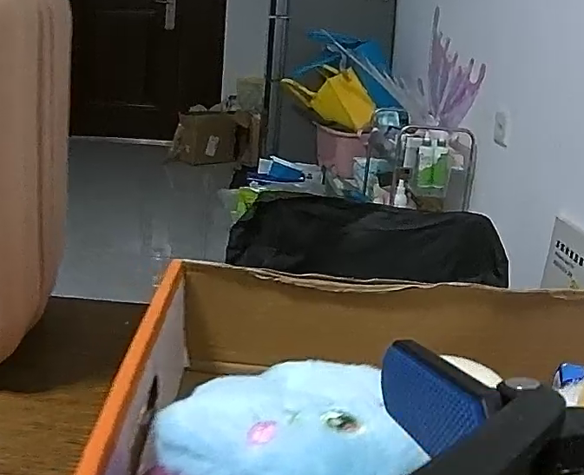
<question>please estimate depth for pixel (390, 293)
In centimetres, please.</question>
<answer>36.6 cm</answer>
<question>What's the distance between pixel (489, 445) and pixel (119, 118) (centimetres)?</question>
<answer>471.3 cm</answer>
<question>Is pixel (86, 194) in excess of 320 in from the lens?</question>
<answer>no</answer>
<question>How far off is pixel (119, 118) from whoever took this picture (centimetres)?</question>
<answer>453.5 cm</answer>
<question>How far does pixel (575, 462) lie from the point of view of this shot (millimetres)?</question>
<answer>95 mm</answer>
